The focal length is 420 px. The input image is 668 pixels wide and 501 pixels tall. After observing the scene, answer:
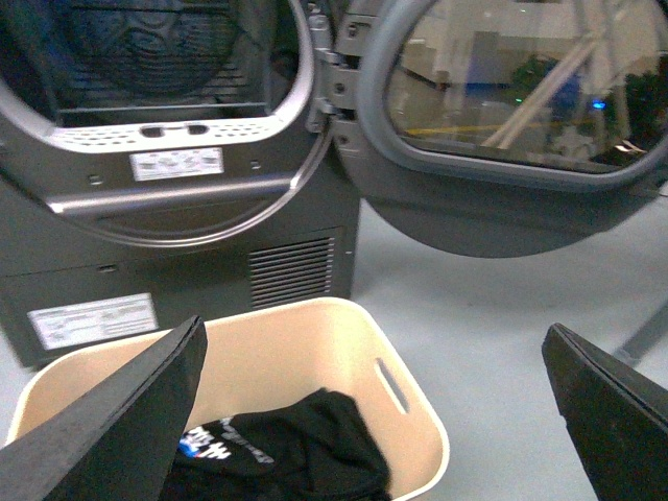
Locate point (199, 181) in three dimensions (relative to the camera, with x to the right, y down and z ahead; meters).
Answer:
(-0.204, -0.115, 0.636)

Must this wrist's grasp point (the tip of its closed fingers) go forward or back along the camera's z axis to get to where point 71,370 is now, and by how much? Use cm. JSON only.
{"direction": "forward", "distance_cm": 32.0}

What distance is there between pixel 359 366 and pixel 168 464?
0.434m

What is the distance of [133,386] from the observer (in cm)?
7.3

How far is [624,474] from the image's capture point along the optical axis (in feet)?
0.249

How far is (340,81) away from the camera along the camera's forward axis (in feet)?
1.861

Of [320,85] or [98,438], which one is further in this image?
[320,85]

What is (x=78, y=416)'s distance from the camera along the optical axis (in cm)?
6.6

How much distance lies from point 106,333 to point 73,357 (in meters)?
0.279

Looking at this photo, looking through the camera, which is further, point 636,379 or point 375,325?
point 375,325

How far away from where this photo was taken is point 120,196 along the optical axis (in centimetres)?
59.5

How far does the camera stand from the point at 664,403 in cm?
7.2

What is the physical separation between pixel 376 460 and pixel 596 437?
0.404m

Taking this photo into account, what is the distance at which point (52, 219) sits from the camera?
0.576m

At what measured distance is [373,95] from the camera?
1.784 feet

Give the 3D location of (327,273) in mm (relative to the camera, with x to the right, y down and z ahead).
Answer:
(-11, 33, 793)

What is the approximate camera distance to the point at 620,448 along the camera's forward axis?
0.077m

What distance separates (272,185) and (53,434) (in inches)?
24.89

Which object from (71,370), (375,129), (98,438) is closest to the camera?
(98,438)

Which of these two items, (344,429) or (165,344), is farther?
(344,429)

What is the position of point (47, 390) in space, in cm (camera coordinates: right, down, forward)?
(-27.2, 12.8, 39.2)

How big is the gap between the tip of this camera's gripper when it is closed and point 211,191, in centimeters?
58.9

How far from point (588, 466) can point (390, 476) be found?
396 millimetres

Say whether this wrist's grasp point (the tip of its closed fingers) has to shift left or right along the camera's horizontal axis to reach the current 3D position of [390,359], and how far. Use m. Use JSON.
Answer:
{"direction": "right", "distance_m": 0.050}

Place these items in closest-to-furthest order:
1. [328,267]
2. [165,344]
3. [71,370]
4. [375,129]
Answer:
[165,344] → [71,370] → [375,129] → [328,267]

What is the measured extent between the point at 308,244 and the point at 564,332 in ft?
2.181

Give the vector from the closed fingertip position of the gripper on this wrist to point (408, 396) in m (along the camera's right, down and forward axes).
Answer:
(0.063, 0.118, 0.304)
